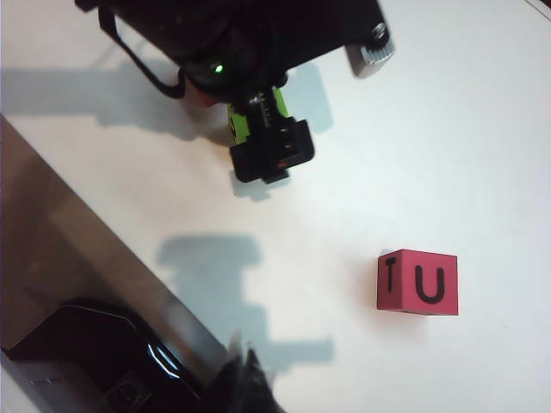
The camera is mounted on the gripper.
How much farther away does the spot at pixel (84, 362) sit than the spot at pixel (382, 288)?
52.0 centimeters

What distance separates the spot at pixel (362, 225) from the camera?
39.3 centimeters

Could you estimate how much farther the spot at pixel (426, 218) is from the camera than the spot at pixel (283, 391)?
6.0 centimeters

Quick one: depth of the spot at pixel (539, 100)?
45.9 centimeters

